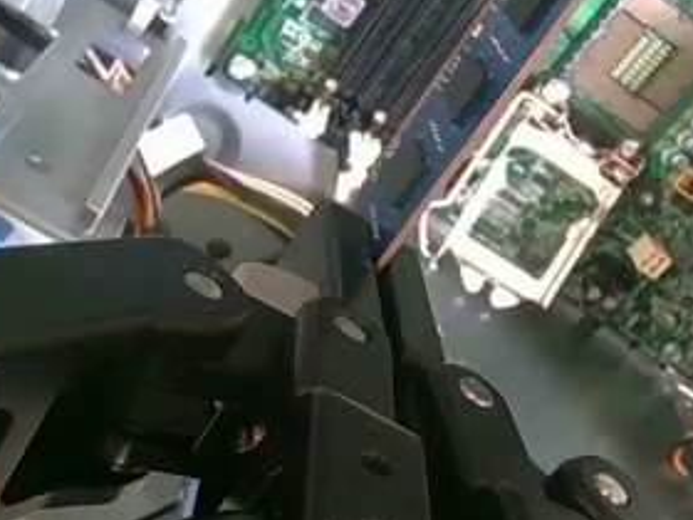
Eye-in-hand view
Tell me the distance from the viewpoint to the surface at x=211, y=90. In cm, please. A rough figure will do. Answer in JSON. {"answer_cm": 35}
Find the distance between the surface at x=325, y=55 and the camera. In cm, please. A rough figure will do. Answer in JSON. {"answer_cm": 34}
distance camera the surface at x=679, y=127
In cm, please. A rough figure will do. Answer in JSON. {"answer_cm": 35}
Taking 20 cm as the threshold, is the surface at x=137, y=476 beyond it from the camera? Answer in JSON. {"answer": false}
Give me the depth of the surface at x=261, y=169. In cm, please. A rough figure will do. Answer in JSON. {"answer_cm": 37}
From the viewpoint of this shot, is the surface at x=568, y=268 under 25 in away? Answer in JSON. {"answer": true}
